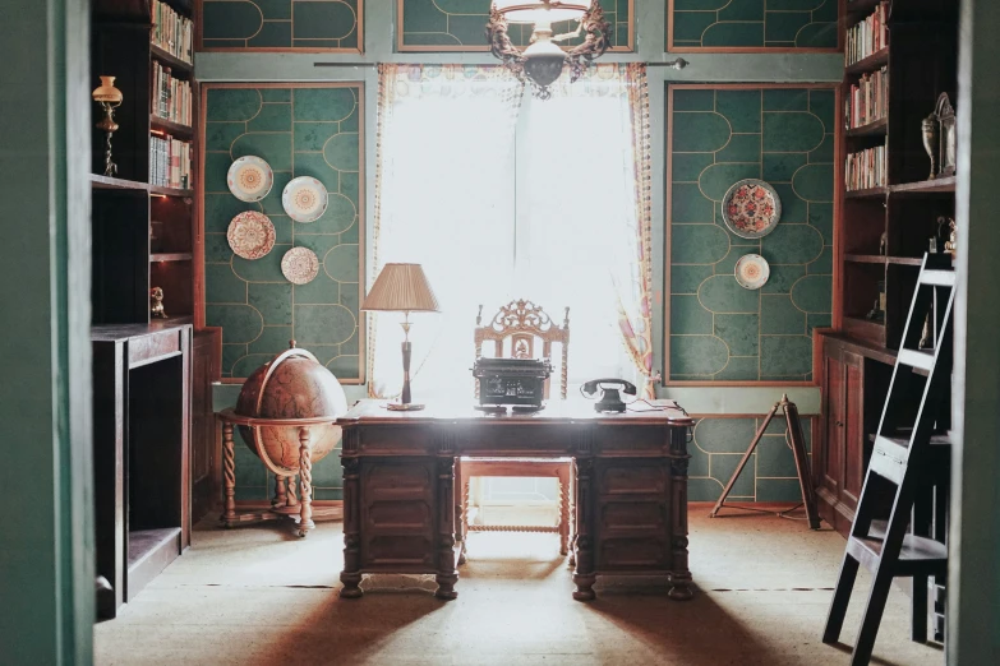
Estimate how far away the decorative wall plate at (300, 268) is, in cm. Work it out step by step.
Opposite edges: (300, 246), (300, 285)
Physical size parallel to the image plane ≈ 26.1 cm
Size in the image = 285 - 246 = 39 px
Focal length ≈ 1080 px
Distance from the camera = focal length * physical size / size in the image = 1080 * 26.1 / 39 = 722.8 cm
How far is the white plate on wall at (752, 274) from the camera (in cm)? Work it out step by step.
Opposite edges: (752, 253), (752, 290)
Physical size parallel to the image plane ≈ 24.5 cm
Size in the image = 290 - 253 = 37 px
Distance from the camera = focal length * physical size / size in the image = 1080 * 24.5 / 37 = 715.1 cm
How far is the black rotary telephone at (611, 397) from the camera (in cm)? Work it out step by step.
Opposite edges: (580, 390), (636, 390)
Physical size parallel to the image plane ≈ 28.7 cm
Size in the image = 636 - 580 = 56 px
Distance from the camera = focal length * physical size / size in the image = 1080 * 28.7 / 56 = 553.5 cm
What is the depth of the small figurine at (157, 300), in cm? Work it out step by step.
Opposite edges: (154, 286), (159, 318)
Physical size parallel to the image plane ≈ 20.0 cm
Size in the image = sqrt((159 - 154)^2 + (318 - 286)^2) = 32 px
Distance from the camera = focal length * physical size / size in the image = 1080 * 20.0 / 32 = 675.0 cm
